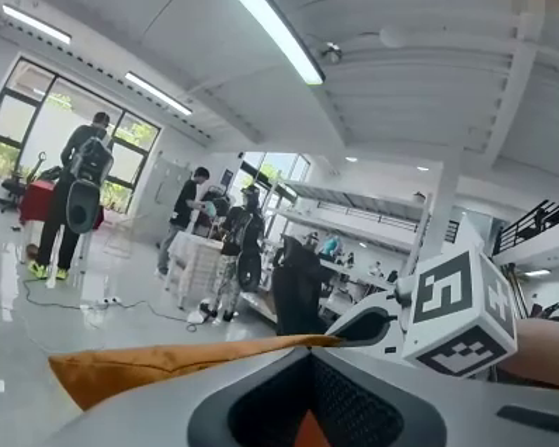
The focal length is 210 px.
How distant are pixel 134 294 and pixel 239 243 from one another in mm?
1313

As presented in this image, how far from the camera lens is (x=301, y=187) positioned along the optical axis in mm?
2864

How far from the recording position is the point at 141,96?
12.784 feet

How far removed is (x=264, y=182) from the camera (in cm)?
619.6

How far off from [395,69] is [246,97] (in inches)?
84.91

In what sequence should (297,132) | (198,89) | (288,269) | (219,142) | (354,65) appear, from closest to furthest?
(288,269)
(354,65)
(198,89)
(297,132)
(219,142)

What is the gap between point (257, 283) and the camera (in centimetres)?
217.1

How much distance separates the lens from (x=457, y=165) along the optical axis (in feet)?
6.56

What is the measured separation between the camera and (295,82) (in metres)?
2.31

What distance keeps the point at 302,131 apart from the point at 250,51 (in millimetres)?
1577

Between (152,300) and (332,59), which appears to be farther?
(152,300)

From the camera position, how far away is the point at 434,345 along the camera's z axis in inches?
4.10

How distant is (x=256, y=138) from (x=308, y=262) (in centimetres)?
338.7

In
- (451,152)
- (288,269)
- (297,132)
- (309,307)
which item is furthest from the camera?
(297,132)

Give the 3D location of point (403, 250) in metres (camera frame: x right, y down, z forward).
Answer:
(1.291, 0.273, 1.968)

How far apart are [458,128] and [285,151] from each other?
2.73 m

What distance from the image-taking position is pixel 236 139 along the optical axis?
4683mm

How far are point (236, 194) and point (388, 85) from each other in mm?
4828

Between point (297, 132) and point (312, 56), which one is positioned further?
point (297, 132)

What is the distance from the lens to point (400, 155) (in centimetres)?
245.5

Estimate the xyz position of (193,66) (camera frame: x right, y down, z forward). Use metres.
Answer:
(-1.228, -2.168, 2.554)

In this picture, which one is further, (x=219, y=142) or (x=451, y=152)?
(x=219, y=142)

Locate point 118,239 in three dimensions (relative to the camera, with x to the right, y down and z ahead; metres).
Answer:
(-3.147, 0.258, 3.697)
